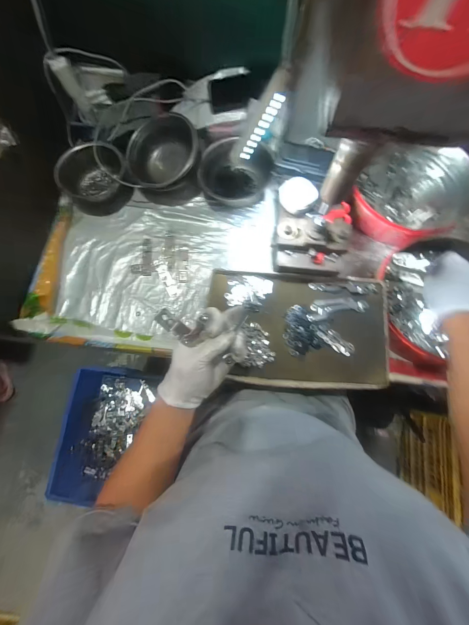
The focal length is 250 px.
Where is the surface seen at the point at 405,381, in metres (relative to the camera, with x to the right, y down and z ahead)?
(0.331, 0.134, 0.479)

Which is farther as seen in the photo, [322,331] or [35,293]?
[35,293]

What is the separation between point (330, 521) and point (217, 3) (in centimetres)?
88.9

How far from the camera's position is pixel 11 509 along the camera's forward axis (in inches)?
41.00

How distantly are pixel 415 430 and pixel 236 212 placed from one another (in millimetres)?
588

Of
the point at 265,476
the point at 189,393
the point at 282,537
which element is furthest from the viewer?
the point at 189,393

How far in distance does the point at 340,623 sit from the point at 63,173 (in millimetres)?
773

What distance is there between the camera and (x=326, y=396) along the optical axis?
1.670 feet

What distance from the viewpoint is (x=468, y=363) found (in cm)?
35.3

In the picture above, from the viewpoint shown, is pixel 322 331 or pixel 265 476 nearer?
pixel 265 476

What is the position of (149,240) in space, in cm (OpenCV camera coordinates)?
(-18.9, -16.1, 55.9)

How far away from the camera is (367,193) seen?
21.99 inches

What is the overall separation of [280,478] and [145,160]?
2.151ft

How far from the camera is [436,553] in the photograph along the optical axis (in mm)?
187

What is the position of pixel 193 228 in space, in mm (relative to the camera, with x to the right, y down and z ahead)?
(-91, -188, 562)

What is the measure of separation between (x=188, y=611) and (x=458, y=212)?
768 millimetres

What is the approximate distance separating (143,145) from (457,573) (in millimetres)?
761

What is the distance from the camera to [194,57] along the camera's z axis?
57.4cm

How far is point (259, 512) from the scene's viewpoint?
227 mm

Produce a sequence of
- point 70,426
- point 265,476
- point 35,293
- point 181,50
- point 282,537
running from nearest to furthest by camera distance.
point 282,537
point 265,476
point 35,293
point 181,50
point 70,426

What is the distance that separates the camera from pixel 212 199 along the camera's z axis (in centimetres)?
58.1

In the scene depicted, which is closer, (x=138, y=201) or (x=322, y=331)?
(x=322, y=331)

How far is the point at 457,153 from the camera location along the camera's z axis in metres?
0.54
